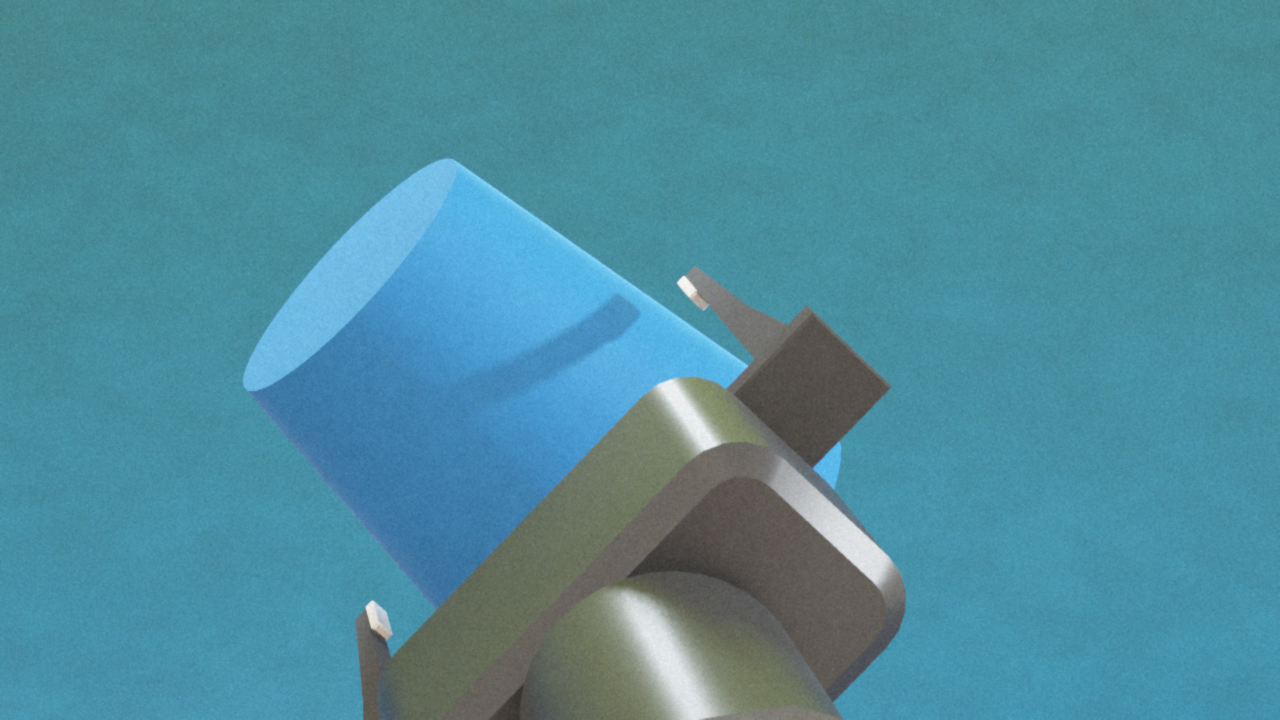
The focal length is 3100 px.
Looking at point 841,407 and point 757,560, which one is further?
point 841,407

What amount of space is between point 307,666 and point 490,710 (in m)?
1.795

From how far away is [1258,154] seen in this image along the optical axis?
2.751 meters

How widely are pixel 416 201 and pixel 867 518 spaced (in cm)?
177.4

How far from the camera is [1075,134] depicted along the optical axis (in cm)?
277.2

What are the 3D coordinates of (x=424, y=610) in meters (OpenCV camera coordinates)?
(-0.160, 0.186, 2.302)

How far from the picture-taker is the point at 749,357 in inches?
99.61

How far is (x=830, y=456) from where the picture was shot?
63.8cm

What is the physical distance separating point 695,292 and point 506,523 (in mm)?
59

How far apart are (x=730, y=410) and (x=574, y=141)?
2.263m

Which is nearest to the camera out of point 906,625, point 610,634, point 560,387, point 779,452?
point 610,634

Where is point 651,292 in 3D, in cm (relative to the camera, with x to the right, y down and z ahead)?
(1.0, -5.6, 259.4)

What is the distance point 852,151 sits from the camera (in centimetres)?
274.9

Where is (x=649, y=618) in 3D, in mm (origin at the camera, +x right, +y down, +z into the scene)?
(1, 38, 460)

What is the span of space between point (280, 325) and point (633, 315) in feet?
0.248

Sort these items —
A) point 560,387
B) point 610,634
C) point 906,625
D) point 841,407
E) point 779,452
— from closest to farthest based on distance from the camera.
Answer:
point 610,634, point 779,452, point 841,407, point 560,387, point 906,625

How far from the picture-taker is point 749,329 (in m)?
0.570

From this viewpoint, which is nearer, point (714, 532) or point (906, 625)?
point (714, 532)

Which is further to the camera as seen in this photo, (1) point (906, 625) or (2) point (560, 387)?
(1) point (906, 625)

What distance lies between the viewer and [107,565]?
2.336 meters

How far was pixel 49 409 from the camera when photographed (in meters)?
2.473

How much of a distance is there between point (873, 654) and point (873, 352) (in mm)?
2048

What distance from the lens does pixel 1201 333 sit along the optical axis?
2559 millimetres
